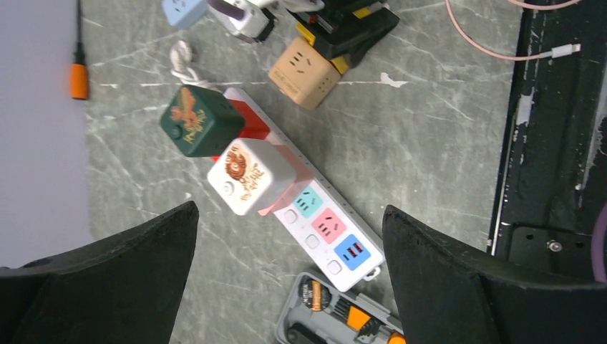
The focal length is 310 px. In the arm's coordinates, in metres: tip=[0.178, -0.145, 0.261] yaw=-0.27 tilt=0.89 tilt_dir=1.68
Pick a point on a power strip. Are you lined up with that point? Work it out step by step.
Power strip: at (338, 239)
Spot straight below the gripper: (385, 173)
Offset right in the picture ≈ -0.049 m
Offset up in the picture ≈ -0.081 m
Picture right, in the arm's axes = (cos(yaw), sin(yaw)) = (cos(-0.27), sin(-0.27)) = (0.964, -0.267)
Picture up, in the arm's axes = (-sin(yaw), cos(yaw)) = (0.267, 0.964)
Move = offset right · picture right + offset up · picture up = -0.049 · (0.964, -0.267) + (-0.081) · (0.267, 0.964) = (-0.069, -0.065) m
Goal = tip + move = (0.178, -0.145) + (-0.069, -0.065) = (0.109, -0.210) m
Distance to move = √((-0.069)² + (-0.065)²) = 0.095 m
Lined up (within 0.02 m)? 0.095 ≥ 0.02, so no
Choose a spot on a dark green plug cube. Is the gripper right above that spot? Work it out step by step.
Dark green plug cube: at (201, 121)
Spot straight below the gripper: (385, 173)
Offset right in the picture ≈ -0.149 m
Offset up in the picture ≈ 0.054 m
Picture right, in the arm's axes = (cos(yaw), sin(yaw)) = (cos(-0.27), sin(-0.27)) = (0.964, -0.267)
Picture up, in the arm's axes = (-sin(yaw), cos(yaw)) = (0.267, 0.964)
Move = offset right · picture right + offset up · picture up = -0.149 · (0.964, -0.267) + 0.054 · (0.267, 0.964) = (-0.129, 0.092) m
Goal = tip + move = (0.178, -0.145) + (-0.129, 0.092) = (0.049, -0.053) m
Distance to move = √((-0.129)² + 0.092²) = 0.158 m
Lined up (within 0.02 m)? 0.158 ≥ 0.02, so no
